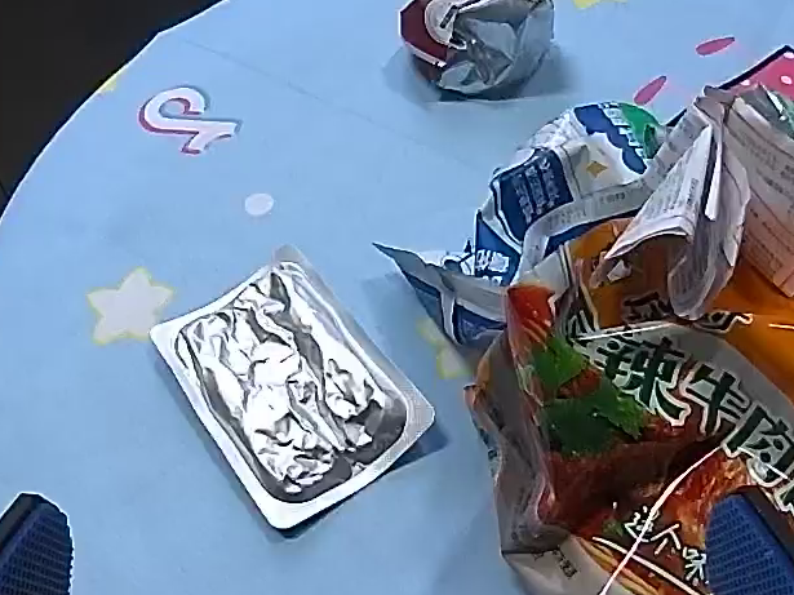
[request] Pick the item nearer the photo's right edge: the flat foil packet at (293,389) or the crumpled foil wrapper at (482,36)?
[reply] the crumpled foil wrapper
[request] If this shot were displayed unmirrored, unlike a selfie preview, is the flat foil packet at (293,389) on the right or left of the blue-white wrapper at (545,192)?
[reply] left
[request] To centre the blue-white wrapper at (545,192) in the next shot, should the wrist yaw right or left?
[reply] right
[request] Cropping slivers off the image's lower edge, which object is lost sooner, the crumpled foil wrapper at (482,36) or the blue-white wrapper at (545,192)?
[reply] the blue-white wrapper
